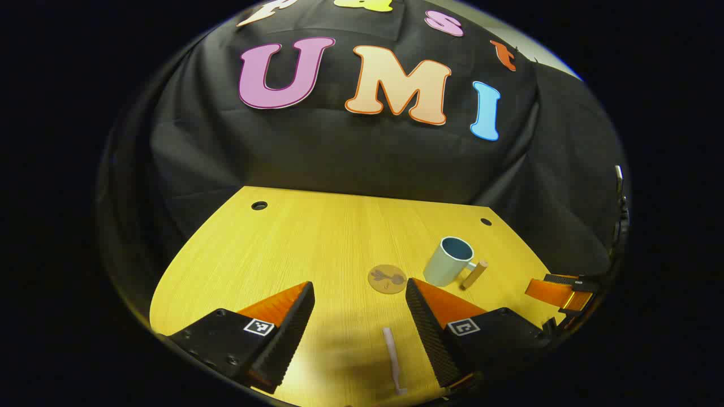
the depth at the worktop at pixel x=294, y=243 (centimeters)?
38.1 cm
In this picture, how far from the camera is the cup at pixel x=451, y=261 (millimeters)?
272 mm
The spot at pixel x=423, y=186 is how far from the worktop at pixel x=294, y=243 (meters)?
0.501 m
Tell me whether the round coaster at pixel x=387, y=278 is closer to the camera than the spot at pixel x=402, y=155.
yes
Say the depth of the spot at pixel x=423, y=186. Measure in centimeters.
65.1 cm
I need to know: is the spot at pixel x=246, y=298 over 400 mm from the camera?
no
